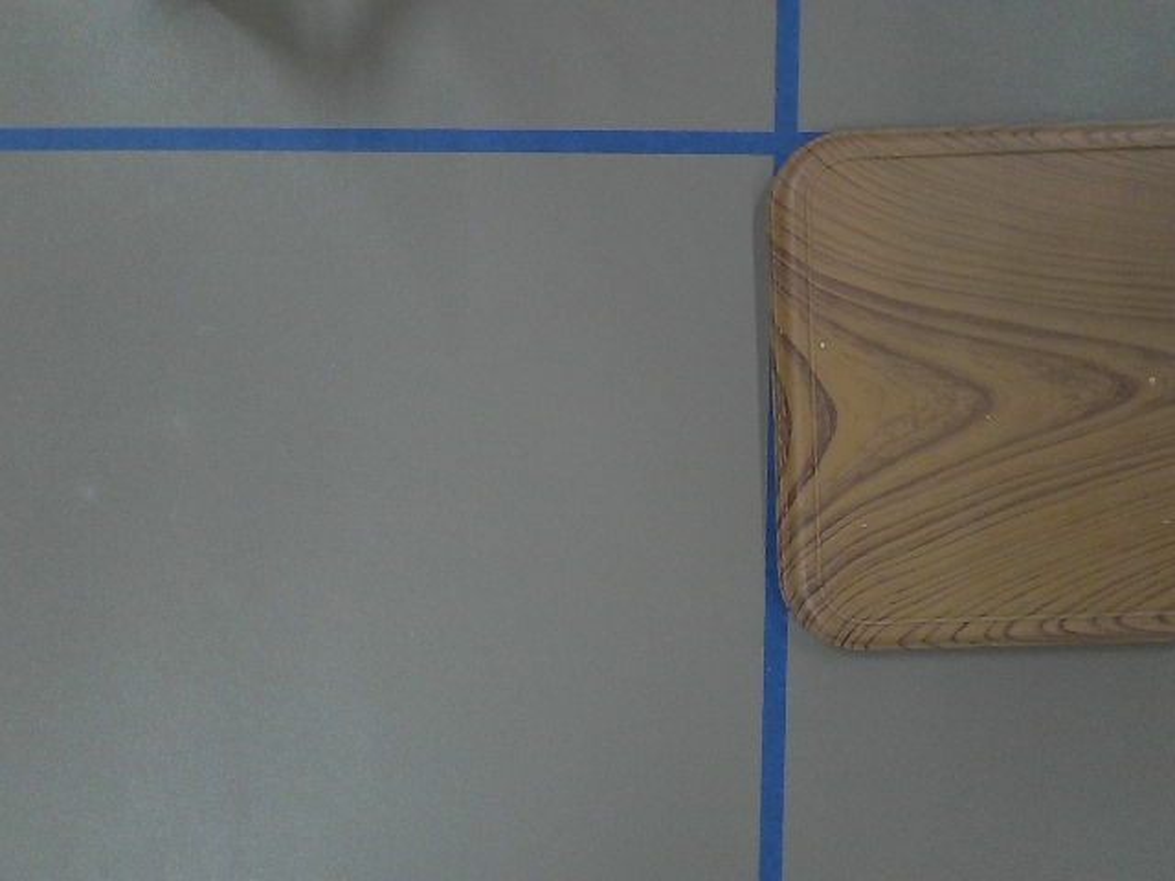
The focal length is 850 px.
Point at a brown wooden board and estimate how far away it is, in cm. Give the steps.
Pixel: (973, 279)
Edge pixels: (972, 131), (978, 645)
Size in pixels = √((978 − 972)² + (645 − 131)²) = 514 px
Physical size ≈ 21.3 cm
Depth = focal length × physical size ÷ size in pixels = 850 × 21.3 ÷ 514 = 35.2 cm
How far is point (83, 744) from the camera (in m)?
0.381
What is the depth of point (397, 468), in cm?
37.5
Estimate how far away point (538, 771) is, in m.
0.373
